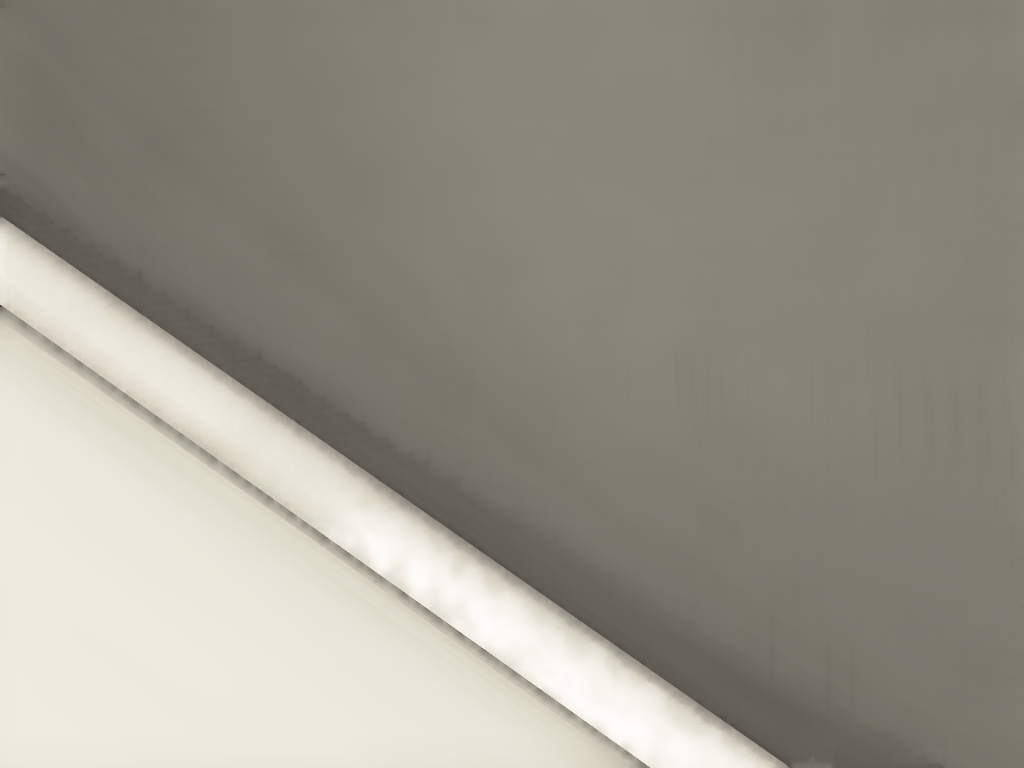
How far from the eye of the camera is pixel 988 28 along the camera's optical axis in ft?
0.351

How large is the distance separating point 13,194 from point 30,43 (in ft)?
2.195

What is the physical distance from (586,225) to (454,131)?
0.048 m

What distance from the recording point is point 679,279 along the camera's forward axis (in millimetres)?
208

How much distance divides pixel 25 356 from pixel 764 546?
311mm

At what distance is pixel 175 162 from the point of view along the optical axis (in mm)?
400

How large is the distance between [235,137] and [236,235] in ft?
0.473

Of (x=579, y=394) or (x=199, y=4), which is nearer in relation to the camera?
(x=199, y=4)

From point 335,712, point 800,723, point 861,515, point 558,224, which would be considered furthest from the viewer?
point 800,723

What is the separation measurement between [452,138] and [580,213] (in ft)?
0.148

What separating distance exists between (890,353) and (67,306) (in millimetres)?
1354

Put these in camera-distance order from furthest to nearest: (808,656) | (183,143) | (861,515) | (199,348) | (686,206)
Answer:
(199,348) → (808,656) → (183,143) → (861,515) → (686,206)

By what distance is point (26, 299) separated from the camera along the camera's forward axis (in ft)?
4.021

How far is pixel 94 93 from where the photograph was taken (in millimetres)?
384

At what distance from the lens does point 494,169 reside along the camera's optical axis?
217 mm

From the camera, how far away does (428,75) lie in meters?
0.198

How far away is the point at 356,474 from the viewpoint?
3.918 ft

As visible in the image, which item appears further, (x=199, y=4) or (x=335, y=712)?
(x=199, y=4)

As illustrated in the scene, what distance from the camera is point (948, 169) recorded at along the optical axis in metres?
0.130

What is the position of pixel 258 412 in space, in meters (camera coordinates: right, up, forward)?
(-0.422, -0.047, 1.208)

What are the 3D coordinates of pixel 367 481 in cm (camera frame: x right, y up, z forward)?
(-23.8, -16.0, 119.3)

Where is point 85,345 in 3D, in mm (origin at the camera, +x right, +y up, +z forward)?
(-713, 64, 1213)

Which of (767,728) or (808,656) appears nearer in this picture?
(808,656)
